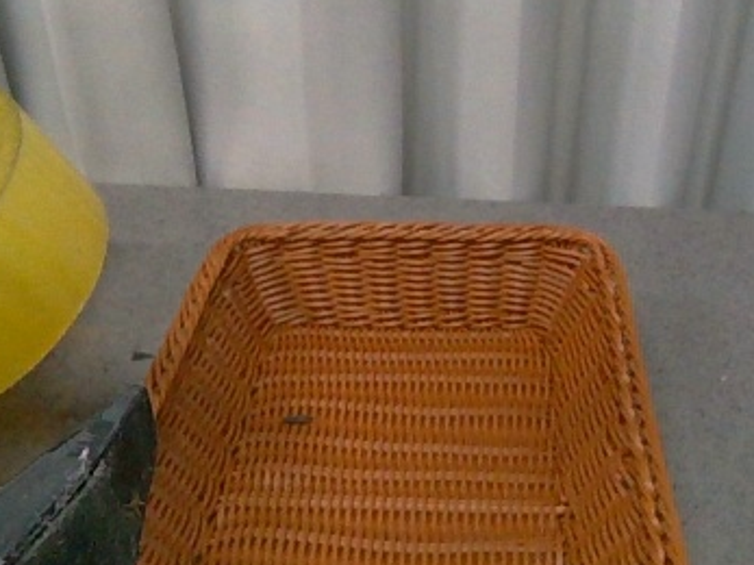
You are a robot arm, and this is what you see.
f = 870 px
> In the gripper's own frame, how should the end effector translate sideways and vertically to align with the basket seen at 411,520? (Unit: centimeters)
1.5 cm to the left, then 26.5 cm down
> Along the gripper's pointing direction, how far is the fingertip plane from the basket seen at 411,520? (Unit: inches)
8.2 in
